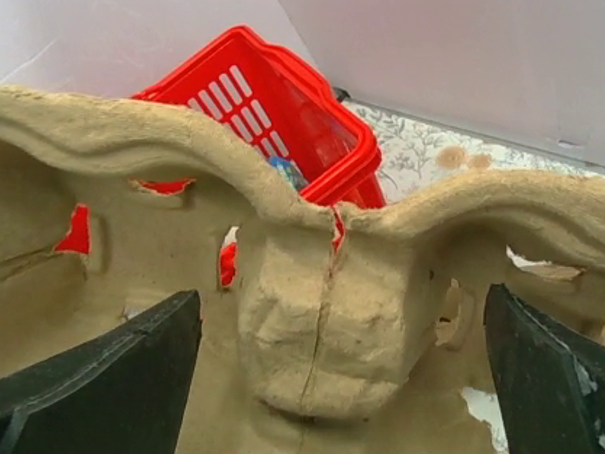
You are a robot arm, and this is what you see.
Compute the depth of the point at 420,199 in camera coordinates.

About 11.4 cm.

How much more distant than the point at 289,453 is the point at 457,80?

55.0 cm farther.

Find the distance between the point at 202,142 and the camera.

The camera is 11.4 cm from the point at 202,142.

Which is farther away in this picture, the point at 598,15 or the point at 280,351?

It's the point at 598,15.

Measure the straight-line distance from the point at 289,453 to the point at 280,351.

Straight line: 2.9 cm.

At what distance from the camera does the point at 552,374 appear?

9.8 cm from the camera.

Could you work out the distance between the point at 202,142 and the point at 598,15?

Roughly 49.3 cm in a straight line.

